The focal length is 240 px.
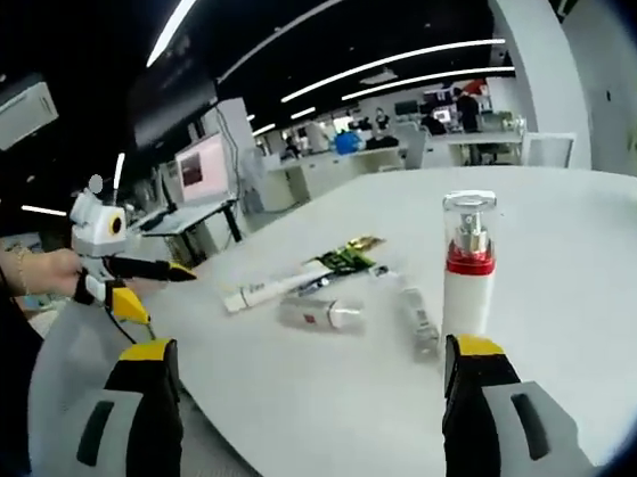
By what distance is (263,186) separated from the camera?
388.4 centimetres

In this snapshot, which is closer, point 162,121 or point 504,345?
point 504,345

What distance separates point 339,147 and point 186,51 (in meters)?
2.51

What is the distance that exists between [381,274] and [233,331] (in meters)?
0.25

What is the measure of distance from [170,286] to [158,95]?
69.7 cm

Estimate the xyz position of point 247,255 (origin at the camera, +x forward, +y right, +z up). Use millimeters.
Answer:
(630, -190, -46)

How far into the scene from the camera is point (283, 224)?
0.80 meters

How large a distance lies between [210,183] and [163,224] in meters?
0.23

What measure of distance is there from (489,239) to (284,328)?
28.2cm

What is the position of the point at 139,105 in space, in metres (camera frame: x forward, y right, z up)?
(0.702, -0.760, 0.571)

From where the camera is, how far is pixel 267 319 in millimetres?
355

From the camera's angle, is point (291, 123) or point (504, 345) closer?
point (504, 345)

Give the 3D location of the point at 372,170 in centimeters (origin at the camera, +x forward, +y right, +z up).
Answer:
(282.5, 65.8, 83.3)

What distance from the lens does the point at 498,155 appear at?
97.18 inches

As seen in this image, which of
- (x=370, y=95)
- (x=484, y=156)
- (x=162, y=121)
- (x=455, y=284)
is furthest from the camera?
(x=370, y=95)

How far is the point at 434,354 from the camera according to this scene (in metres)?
0.21

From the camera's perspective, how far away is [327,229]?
650 millimetres

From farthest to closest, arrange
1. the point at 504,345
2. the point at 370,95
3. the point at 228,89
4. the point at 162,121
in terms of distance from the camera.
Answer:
the point at 370,95
the point at 228,89
the point at 162,121
the point at 504,345

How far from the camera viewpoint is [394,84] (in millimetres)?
4618

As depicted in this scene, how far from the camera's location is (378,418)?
168mm

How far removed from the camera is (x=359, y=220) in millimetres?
648

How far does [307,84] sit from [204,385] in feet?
18.96

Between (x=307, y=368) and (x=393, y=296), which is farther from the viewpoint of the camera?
(x=393, y=296)
